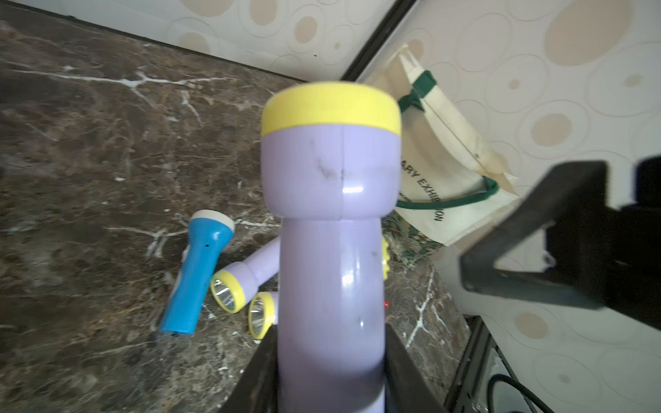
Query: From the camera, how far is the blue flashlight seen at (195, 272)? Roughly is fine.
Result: 23 cm
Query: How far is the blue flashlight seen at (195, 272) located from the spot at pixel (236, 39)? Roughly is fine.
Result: 47 cm
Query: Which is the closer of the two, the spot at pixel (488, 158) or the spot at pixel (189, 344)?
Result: the spot at pixel (189, 344)
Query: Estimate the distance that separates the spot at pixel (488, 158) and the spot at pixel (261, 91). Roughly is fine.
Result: 47 cm
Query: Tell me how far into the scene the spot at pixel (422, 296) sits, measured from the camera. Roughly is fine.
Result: 49 cm
